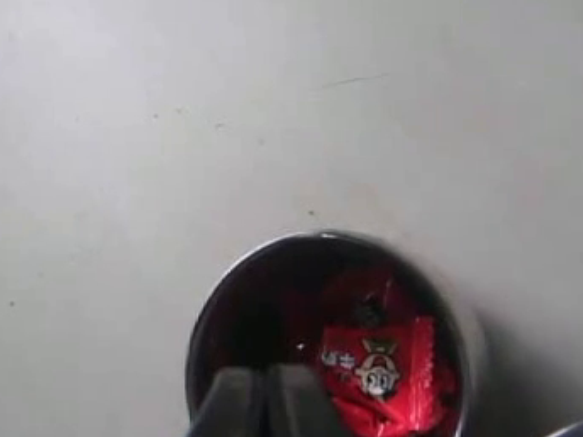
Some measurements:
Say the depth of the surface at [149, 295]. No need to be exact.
Depth: 28 centimeters.
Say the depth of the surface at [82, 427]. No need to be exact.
Depth: 28 centimeters.
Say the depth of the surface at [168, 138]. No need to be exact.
Depth: 29 centimeters.
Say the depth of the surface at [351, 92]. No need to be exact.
Depth: 28 centimeters.
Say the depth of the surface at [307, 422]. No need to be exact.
Depth: 10 centimeters.
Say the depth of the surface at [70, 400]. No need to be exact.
Depth: 28 centimeters.
